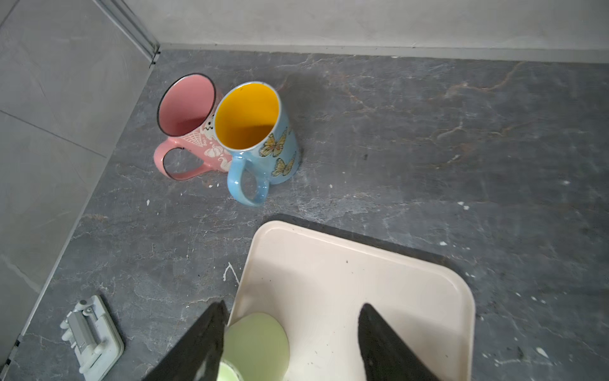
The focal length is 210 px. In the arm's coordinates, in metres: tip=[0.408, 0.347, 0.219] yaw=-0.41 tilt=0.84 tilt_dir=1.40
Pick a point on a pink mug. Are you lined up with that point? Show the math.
Pink mug: at (188, 112)
Where the gripper would land if it went straight down: (328, 286)
Offset right in the image ≈ -0.179 m
Offset up in the image ≈ 0.221 m
Image right, in the arm's axes = (cos(yaw), sin(yaw)) = (cos(-0.41), sin(-0.41)) = (0.917, -0.399)
Image up, in the arm's axes = (-sin(yaw), cos(yaw)) = (0.399, 0.917)
Move = offset right × image right + offset up × image up = -0.179 × (0.917, -0.399) + 0.221 × (0.399, 0.917) = (-0.076, 0.274) m
Goal = tip + move = (0.408, 0.347) + (-0.076, 0.274) = (0.332, 0.621) m
Distance to move = √((-0.076)² + 0.274²) = 0.284 m
Lined up (within 0.02 m)? 0.284 ≥ 0.02, so no
